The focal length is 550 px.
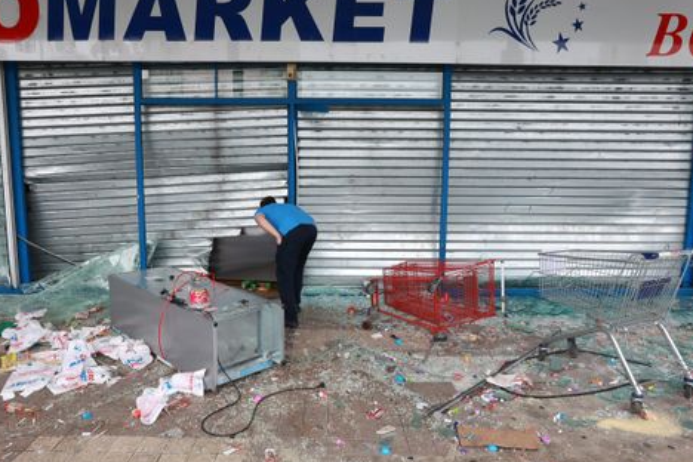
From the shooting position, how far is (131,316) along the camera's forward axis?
5.37 metres

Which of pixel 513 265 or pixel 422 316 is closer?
pixel 422 316

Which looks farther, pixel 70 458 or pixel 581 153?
pixel 581 153

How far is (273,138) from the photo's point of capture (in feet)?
23.7

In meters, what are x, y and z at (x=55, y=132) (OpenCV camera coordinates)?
(-3.82, -1.29, 7.10)

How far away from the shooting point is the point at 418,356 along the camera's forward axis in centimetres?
534

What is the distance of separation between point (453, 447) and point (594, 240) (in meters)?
4.74

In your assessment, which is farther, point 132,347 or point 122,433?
point 132,347

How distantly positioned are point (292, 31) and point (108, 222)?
3494 millimetres

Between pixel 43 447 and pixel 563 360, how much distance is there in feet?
14.4

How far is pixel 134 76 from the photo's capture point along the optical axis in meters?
6.87

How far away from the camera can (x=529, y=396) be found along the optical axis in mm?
4519

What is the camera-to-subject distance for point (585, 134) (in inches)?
287

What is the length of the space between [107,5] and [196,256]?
3.30 m

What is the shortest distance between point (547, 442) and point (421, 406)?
94cm

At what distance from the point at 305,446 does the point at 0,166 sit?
19.0 ft

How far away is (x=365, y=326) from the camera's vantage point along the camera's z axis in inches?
238

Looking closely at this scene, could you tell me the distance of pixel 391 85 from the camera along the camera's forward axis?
7.11 m

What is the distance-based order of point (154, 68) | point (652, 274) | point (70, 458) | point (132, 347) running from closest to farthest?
point (70, 458)
point (652, 274)
point (132, 347)
point (154, 68)

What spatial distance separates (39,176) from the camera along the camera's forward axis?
7164 millimetres

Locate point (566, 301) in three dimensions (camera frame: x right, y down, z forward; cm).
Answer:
(185, 59, 470)

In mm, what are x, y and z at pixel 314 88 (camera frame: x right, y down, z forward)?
(-414, -1851, 7103)

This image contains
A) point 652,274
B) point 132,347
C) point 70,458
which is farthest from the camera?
point 132,347
